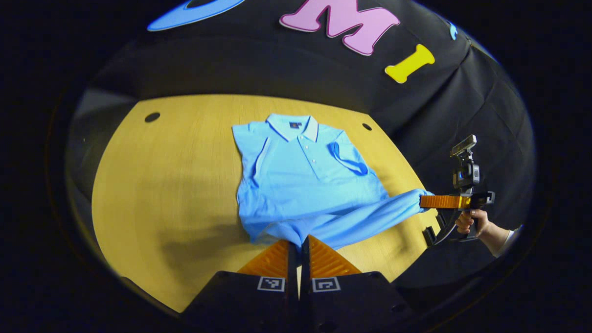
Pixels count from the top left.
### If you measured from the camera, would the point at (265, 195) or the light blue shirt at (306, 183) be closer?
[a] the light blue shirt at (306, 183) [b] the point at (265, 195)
b

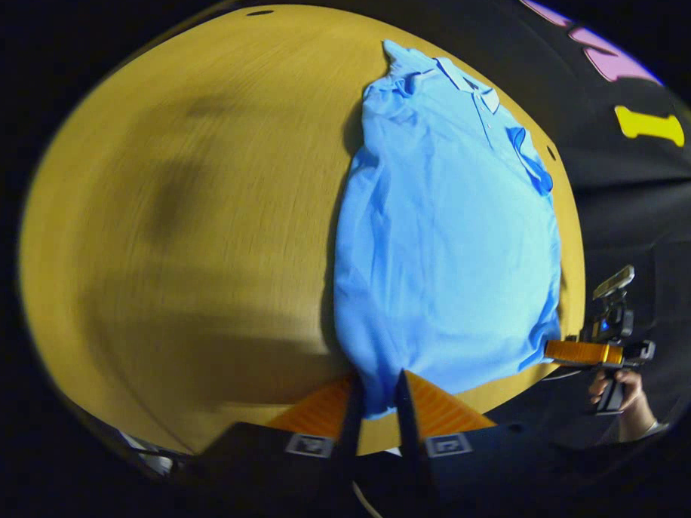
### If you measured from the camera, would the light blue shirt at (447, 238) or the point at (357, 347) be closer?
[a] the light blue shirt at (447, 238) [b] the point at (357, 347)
b

